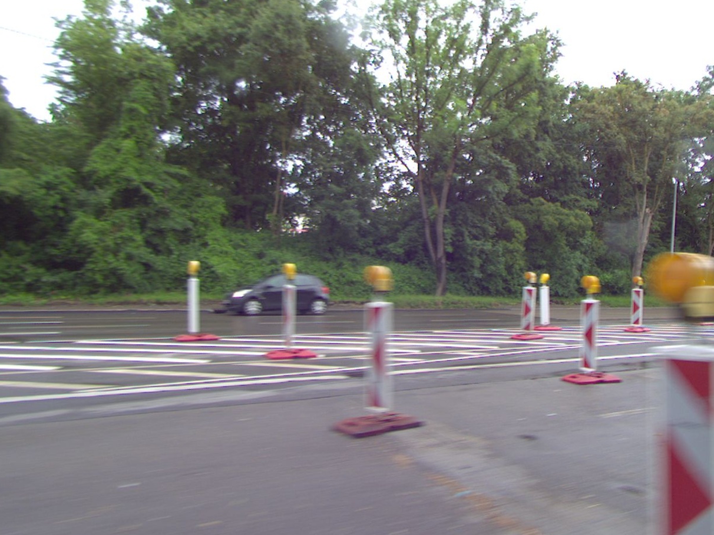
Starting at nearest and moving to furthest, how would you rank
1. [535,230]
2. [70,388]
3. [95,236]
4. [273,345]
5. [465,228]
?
[70,388] → [273,345] → [95,236] → [465,228] → [535,230]

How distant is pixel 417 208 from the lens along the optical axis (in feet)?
100

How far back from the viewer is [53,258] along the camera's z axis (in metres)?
22.9

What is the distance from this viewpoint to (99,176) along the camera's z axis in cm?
2571

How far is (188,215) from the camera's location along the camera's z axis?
89.7 feet

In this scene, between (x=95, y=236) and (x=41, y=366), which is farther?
(x=95, y=236)

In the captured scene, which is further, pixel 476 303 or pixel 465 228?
pixel 465 228

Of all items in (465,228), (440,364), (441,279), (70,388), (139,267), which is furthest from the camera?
(465,228)

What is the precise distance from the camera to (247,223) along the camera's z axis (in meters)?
30.4

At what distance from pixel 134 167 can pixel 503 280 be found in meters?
19.2

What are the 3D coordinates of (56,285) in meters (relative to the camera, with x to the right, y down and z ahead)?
(-11.11, 0.67, 22.39)

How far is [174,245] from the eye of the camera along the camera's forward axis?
980 inches

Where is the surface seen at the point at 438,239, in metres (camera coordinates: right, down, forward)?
(4.00, -1.27, 28.01)

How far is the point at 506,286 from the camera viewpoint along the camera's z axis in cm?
3204

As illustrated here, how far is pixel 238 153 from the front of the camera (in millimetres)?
31127

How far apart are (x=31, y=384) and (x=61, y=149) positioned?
20007mm

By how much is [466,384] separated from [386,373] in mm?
2556

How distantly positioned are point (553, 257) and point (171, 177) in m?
21.5

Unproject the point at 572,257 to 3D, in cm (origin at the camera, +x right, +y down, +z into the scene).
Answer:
(1230, -55, 3218)

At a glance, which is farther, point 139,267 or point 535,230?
point 535,230

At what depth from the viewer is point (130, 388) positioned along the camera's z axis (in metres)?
7.52

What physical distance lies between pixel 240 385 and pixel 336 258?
1976cm

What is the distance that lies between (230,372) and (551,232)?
28.1 meters
